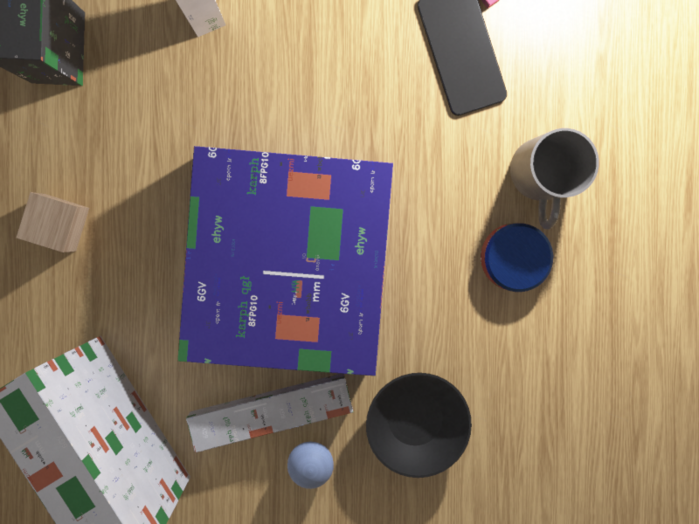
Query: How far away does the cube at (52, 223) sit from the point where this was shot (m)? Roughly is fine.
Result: About 1.00 m
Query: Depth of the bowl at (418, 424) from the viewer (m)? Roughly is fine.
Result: About 1.08 m
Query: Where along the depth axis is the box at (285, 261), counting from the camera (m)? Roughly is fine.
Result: About 0.99 m
